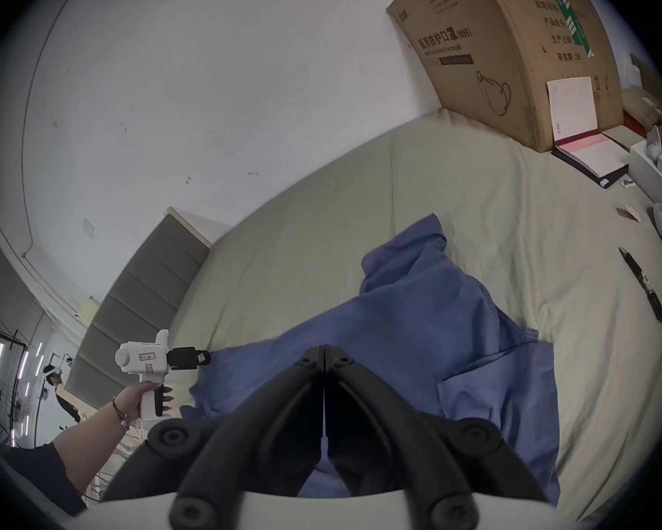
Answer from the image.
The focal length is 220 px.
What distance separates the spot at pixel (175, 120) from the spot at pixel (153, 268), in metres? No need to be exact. ~0.77 metres.
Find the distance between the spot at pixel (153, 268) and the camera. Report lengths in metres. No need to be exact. ~0.87 metres.
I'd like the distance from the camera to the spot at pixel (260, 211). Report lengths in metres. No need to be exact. ~1.05 metres.
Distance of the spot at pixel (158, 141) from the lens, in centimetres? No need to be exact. ~77 centimetres.
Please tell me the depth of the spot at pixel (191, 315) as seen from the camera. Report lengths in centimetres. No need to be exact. ~72 centimetres.
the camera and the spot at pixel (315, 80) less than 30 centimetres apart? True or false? False.
